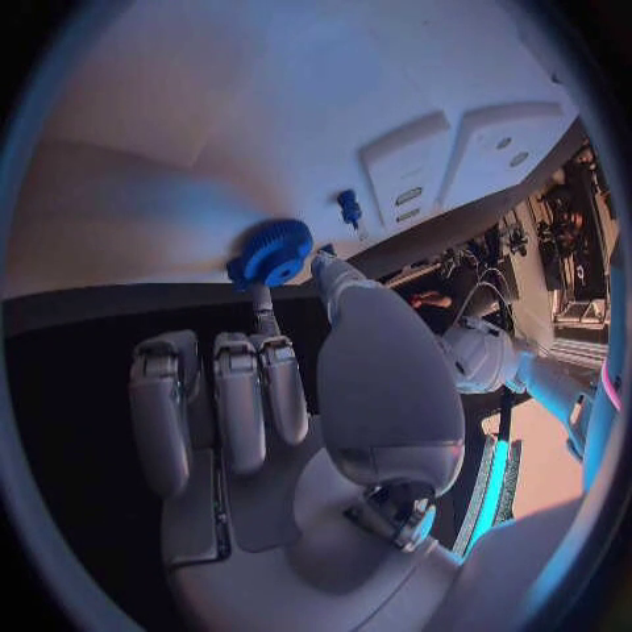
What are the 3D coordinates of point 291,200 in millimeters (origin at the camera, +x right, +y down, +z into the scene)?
(-12, -57, 101)

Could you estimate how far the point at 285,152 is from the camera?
0.066 meters

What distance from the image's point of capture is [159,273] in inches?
4.25

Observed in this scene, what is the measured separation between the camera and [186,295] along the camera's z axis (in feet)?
0.594

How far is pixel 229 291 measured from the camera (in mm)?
227

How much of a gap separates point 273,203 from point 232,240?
0.040 meters

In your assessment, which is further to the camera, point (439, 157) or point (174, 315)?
point (174, 315)

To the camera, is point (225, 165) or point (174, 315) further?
point (174, 315)

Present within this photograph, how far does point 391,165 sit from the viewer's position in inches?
3.16

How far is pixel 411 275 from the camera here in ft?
4.368

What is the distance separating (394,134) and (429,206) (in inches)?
4.37

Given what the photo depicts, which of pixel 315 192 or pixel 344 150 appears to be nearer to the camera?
pixel 344 150

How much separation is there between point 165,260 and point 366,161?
13.8 cm

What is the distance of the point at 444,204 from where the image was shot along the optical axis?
0.490ft

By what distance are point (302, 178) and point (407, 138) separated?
0.059 m

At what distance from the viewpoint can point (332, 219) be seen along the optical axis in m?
0.138

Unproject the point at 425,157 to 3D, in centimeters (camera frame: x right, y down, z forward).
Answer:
(6.8, -7.5, 7.6)

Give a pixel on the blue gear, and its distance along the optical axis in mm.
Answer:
(275,252), 122 mm
